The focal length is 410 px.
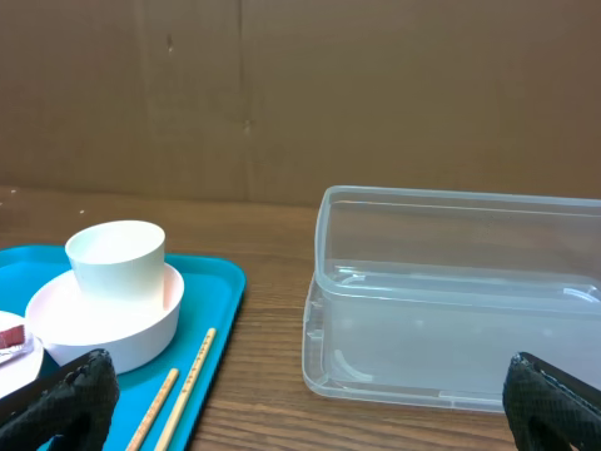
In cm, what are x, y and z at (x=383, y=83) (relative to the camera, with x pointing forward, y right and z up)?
(54.3, 11.2, 19.1)

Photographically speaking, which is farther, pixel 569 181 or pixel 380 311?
pixel 569 181

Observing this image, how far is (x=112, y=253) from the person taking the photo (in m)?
0.346

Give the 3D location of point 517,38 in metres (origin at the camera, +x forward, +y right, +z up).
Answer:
(0.497, 0.271, 0.234)

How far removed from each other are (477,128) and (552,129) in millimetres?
99

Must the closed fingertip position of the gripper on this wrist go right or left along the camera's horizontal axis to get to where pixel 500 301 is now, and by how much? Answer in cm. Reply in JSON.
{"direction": "right", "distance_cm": 12.7}

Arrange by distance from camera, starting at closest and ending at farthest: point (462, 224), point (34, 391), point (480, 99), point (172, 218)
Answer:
point (34, 391) < point (462, 224) < point (480, 99) < point (172, 218)

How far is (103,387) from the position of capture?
91 millimetres

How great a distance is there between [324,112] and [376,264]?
23.8cm

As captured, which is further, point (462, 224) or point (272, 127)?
point (272, 127)

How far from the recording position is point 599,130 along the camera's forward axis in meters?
0.532

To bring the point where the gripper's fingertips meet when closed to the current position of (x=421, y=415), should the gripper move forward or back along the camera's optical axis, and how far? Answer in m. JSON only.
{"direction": "forward", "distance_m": 0.205}

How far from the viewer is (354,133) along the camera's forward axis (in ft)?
1.898

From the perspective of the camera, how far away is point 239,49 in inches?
21.58

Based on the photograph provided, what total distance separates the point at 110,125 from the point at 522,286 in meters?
0.608

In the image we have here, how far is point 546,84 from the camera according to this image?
515mm

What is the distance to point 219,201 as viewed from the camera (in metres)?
0.655

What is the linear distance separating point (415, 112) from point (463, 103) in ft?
0.211

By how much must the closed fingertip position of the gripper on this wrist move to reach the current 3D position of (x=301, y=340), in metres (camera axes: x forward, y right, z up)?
(0.277, -0.001, -0.070)

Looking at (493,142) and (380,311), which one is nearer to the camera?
(380,311)

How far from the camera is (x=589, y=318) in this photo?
0.254 metres

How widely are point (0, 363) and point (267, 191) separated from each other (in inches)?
15.92

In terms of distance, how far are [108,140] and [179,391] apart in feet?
1.526

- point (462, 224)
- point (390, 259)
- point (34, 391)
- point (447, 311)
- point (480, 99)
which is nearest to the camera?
point (34, 391)

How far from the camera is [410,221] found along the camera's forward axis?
42.6 cm

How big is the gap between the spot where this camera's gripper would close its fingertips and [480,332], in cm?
21.6

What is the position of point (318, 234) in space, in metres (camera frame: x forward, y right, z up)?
(0.330, 0.015, -0.008)
